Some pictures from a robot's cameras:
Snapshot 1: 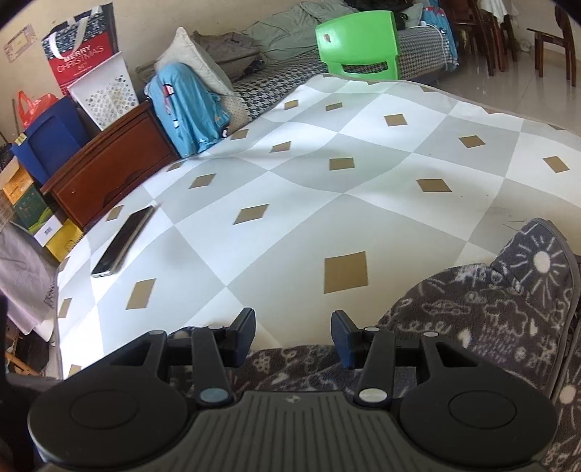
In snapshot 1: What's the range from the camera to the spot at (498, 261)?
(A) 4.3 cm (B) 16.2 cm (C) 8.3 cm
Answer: (B)
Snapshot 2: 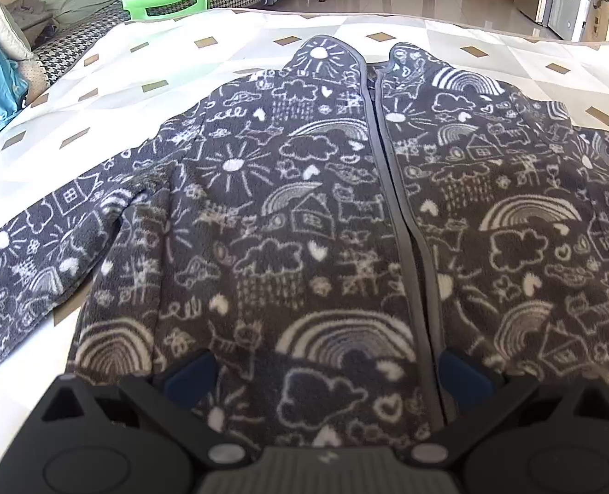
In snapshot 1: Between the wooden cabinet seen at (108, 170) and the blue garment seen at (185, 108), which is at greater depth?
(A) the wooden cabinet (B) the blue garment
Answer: (A)
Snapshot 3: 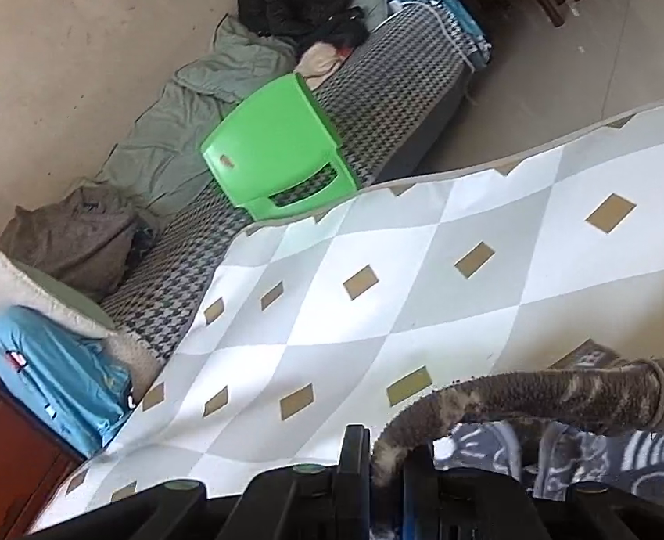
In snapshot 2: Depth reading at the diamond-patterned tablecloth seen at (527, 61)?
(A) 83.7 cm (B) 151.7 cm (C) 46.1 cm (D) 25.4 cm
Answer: (C)
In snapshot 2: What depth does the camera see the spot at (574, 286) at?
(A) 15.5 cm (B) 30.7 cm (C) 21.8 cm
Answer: (A)
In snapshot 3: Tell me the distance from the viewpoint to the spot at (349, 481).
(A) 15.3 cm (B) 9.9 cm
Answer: (B)
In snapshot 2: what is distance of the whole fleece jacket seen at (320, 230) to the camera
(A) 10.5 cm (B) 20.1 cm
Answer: (B)
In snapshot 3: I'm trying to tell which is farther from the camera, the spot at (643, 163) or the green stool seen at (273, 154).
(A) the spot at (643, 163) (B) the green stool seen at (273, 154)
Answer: (B)
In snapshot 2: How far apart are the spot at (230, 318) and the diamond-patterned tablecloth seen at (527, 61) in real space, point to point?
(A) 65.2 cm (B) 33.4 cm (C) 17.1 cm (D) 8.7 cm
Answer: (A)
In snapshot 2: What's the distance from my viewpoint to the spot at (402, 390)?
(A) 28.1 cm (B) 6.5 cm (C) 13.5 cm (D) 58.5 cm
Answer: (C)
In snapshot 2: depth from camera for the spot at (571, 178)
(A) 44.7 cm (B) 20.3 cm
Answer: (B)
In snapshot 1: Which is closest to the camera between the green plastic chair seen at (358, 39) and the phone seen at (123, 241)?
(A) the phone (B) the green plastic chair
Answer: (A)
